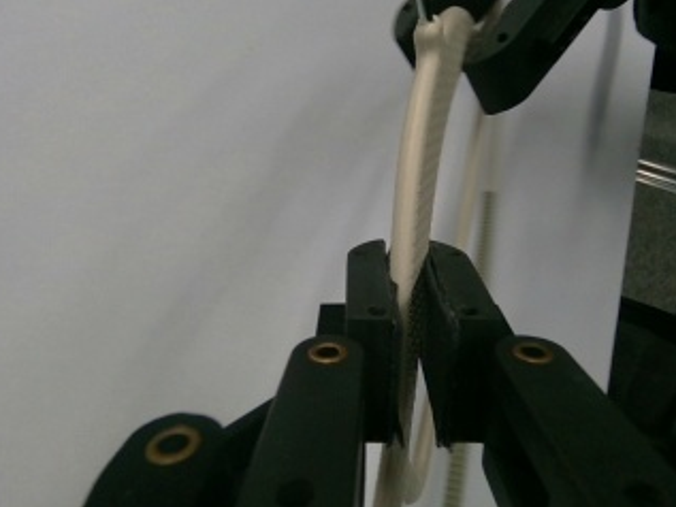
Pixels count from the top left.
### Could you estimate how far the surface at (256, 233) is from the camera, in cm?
~24.5 cm.

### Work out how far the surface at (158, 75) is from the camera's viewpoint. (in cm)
~32.4 cm.

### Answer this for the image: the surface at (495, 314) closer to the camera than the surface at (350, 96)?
Yes.

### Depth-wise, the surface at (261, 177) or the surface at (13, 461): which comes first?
The surface at (13, 461).

